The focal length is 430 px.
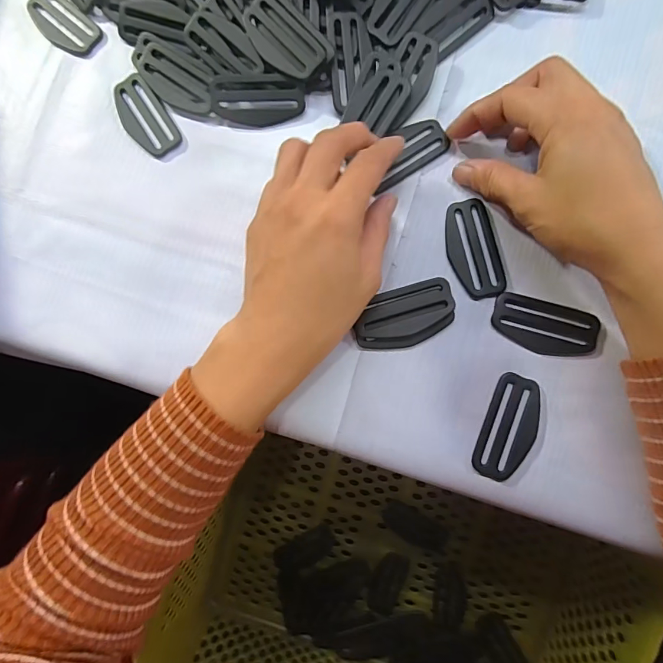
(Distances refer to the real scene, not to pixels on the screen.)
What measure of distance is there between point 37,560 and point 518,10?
416mm

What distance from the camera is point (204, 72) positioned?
279 millimetres

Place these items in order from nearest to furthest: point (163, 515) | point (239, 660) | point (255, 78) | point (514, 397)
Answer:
point (163, 515)
point (514, 397)
point (255, 78)
point (239, 660)

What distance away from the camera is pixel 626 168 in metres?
0.191

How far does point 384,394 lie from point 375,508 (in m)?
0.192

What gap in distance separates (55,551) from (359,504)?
0.834 feet

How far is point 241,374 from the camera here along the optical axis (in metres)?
0.208

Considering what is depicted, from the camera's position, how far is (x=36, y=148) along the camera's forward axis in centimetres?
29.7

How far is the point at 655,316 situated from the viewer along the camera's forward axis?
0.193 m

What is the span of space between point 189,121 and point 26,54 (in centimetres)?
13.3

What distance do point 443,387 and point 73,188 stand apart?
27.4 centimetres

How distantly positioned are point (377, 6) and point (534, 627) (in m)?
0.510

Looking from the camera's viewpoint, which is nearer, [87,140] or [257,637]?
[87,140]

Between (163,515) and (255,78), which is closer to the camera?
(163,515)

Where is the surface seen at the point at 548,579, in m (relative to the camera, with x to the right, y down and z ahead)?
(0.191, 0.218, 0.378)

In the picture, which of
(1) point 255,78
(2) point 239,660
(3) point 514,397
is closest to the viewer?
(3) point 514,397

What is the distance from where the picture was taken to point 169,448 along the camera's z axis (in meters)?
0.210

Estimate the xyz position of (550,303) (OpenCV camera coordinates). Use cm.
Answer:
(13.0, -1.7, 25.6)

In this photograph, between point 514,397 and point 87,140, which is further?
point 87,140

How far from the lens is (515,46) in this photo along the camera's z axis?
0.896 feet

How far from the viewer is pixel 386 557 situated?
1.321 feet

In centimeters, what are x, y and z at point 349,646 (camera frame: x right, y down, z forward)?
(1.7, 30.0, 40.9)

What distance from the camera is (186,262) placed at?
276 millimetres
